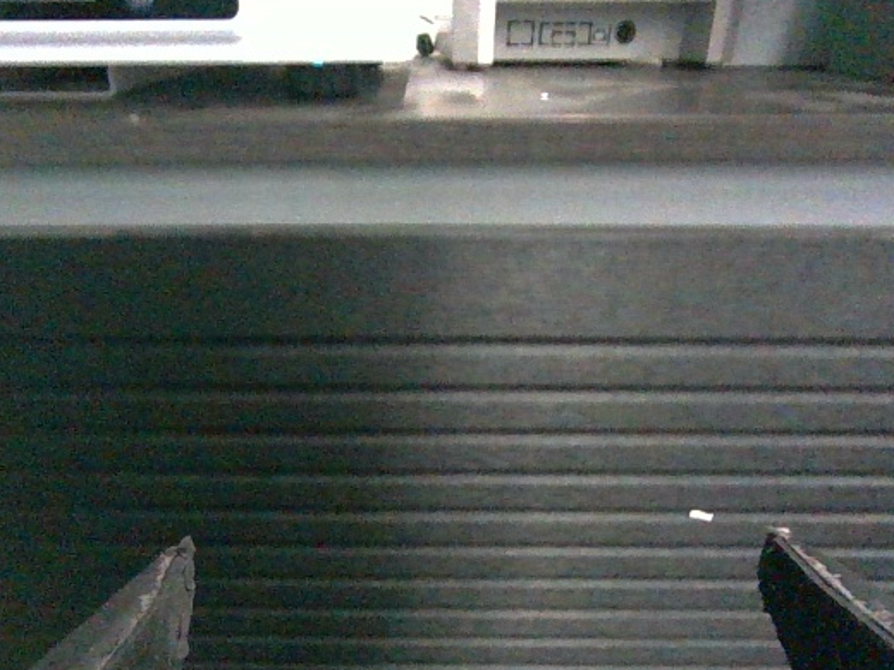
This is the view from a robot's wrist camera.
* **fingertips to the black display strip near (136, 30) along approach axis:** 22.2 cm
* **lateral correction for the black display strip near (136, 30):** left
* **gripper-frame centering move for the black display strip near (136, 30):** left: 11.5 cm, up: 6.3 cm
